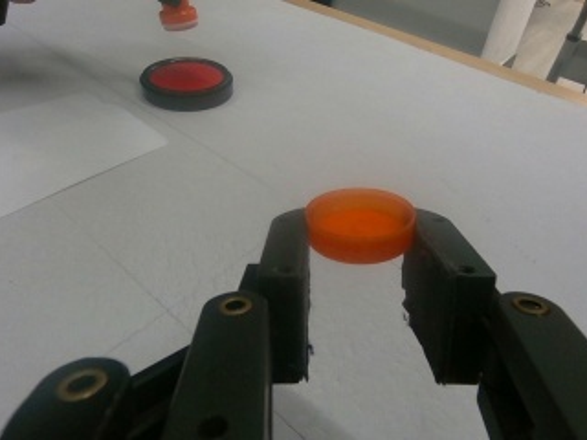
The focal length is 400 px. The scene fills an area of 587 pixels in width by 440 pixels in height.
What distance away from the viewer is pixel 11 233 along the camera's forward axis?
0.661 ft

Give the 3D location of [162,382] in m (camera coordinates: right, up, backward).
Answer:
(-0.021, -0.026, -0.066)

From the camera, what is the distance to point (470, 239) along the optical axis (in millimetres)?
215

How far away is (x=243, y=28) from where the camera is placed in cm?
43.6

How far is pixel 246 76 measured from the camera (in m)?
0.348

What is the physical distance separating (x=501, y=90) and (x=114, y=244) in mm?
354

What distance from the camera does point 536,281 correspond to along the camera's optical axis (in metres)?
0.195

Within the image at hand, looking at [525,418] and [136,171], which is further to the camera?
[136,171]

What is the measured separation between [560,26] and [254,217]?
305.3cm

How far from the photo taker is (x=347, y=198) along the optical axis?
0.112 metres

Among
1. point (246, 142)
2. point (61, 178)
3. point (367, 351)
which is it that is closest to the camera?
point (367, 351)

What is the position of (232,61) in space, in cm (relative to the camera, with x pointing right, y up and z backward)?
(-5.6, 14.6, -37.0)

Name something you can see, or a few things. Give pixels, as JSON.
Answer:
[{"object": "flat orange disc", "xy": [360, 220]}]

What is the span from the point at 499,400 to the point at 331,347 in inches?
4.07

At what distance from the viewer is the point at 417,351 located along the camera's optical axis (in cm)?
16.4

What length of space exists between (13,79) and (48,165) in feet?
0.409

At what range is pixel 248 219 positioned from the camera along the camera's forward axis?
0.715 ft

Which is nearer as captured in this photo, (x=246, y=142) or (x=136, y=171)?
(x=136, y=171)
